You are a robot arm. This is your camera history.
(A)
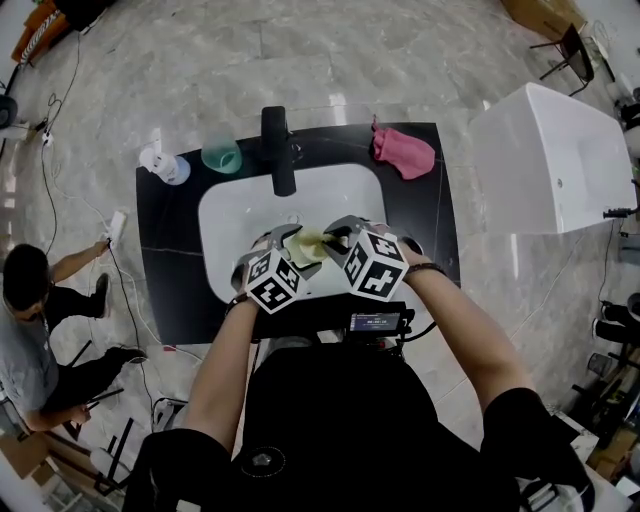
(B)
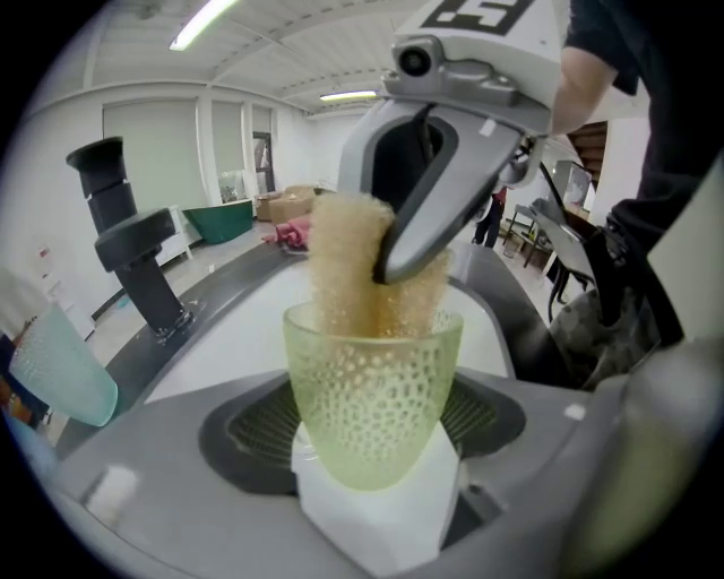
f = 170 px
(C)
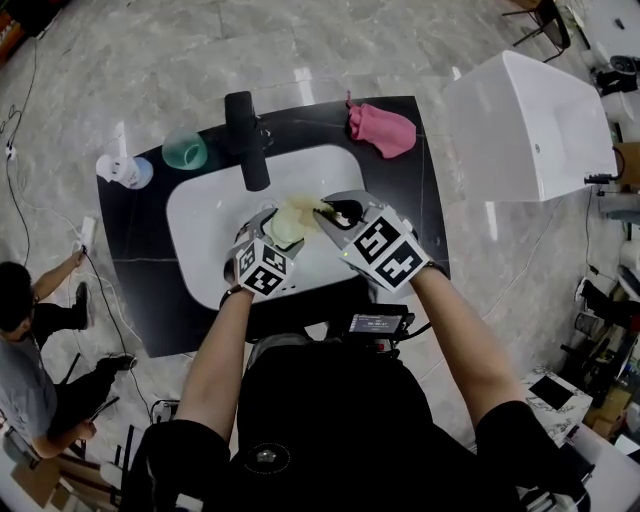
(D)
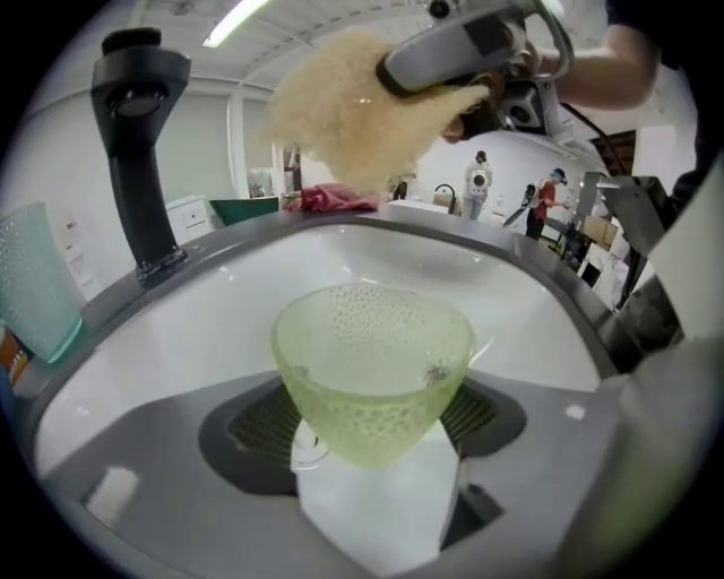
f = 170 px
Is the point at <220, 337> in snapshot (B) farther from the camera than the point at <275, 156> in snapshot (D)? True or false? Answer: false
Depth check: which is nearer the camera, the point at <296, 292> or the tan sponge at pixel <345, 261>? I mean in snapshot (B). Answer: the tan sponge at pixel <345, 261>
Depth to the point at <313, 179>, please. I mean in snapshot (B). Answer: approximately 387.0 cm
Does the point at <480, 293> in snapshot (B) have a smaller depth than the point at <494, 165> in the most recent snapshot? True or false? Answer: true
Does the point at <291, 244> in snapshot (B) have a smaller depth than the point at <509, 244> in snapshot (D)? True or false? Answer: false
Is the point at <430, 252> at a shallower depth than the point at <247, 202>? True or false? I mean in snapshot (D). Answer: true
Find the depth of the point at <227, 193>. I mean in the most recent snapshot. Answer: approximately 235.8 cm
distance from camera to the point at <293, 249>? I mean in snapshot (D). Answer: approximately 19.1 cm
